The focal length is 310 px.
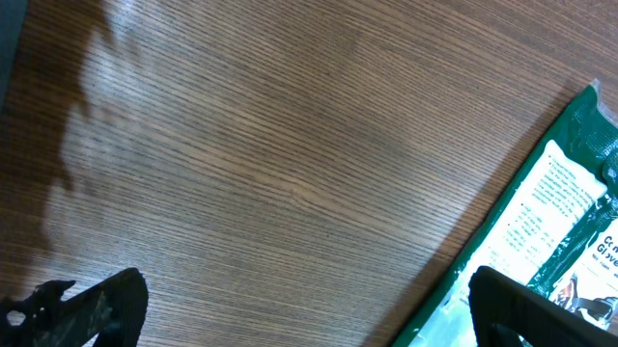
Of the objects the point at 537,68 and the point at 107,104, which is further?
the point at 537,68

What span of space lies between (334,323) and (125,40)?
0.19 meters

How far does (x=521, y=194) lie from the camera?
0.665 ft

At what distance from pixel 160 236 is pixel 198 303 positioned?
4.3cm

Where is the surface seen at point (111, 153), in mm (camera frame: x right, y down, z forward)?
(-98, -10, 154)

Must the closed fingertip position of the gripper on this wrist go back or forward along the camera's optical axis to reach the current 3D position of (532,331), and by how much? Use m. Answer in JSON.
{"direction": "back", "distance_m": 0.028}

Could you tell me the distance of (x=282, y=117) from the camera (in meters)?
0.17

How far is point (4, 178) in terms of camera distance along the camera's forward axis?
14.7cm

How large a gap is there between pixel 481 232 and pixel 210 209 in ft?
0.55

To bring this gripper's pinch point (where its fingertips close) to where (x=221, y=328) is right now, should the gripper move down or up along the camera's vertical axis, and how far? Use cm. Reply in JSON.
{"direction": "down", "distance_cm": 5.4}

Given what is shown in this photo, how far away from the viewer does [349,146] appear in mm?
177

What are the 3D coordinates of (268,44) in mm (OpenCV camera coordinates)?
(-21, -67, 161)

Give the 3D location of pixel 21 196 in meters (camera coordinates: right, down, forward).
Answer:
(-0.139, 0.011, 0.149)

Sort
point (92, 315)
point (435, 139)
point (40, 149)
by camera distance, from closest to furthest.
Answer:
point (92, 315) < point (40, 149) < point (435, 139)

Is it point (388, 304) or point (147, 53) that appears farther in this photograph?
point (388, 304)

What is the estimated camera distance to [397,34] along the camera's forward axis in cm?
17.2

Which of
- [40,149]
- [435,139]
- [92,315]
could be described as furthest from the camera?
[435,139]

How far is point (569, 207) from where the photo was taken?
0.690 ft

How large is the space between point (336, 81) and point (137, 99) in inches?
3.99

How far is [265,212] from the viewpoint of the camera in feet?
0.57

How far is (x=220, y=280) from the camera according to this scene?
0.17m

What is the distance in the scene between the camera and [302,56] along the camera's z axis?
16.5 centimetres

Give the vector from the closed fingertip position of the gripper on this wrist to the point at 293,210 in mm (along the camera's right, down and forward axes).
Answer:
(-9, -13, 81)

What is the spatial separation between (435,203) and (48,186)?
0.21 m

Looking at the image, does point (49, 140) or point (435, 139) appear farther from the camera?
point (435, 139)

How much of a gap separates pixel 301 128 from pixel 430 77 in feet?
0.26

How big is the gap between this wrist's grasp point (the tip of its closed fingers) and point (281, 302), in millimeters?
98
